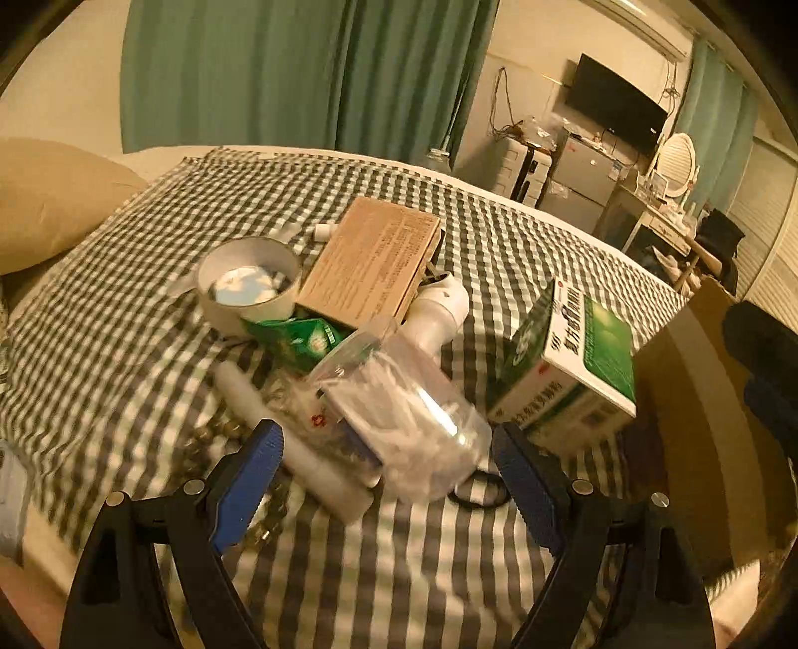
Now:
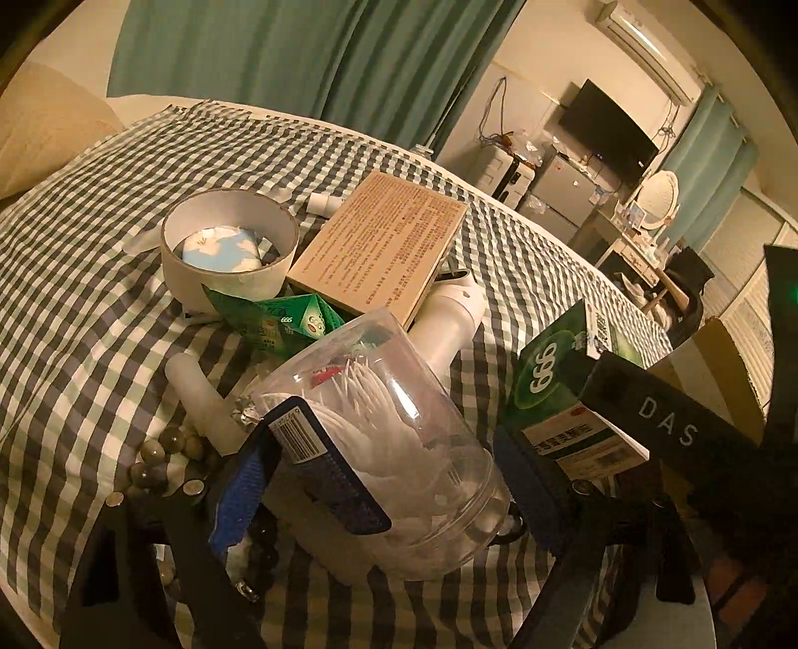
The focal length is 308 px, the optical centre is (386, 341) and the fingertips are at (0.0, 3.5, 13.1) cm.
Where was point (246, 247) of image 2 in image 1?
[264, 281]
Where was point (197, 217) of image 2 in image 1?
[222, 262]
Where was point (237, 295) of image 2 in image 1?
[260, 320]
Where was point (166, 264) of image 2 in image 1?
[203, 303]
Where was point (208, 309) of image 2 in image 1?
[240, 332]
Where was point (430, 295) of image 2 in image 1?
[414, 299]
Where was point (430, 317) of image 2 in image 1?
[413, 319]
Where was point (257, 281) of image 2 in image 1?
[274, 307]
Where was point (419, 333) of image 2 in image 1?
[405, 334]
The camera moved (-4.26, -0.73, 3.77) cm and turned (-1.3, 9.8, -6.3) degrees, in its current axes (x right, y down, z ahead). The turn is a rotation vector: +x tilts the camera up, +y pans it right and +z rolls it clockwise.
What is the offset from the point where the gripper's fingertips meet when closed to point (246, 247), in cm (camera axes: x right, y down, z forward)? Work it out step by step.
Match in image 1: (264, 281)
Lens distortion: too large to triangulate
Depth by eye: about 17.2 cm
Right of the camera: about -8.8 cm
Down from the camera: about -5.9 cm
From the fingertips = (right, down, depth) - fingertips = (-8.8, -5.9, 17.2) - (0.0, 3.5, 13.1) = (-8.8, -9.4, 4.1) cm
Between the fingers? no
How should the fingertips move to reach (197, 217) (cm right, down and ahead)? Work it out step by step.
Match in image 1: (222, 262)
Lens distortion: too large to triangulate
Depth by eye: about 15.6 cm
Right of the camera: about -12.0 cm
Down from the camera: about -7.9 cm
From the fingertips = (right, down, depth) - fingertips = (-12.0, -7.9, 15.6) - (0.0, 3.5, 13.1) = (-12.0, -11.4, 2.5) cm
Between the fingers? no
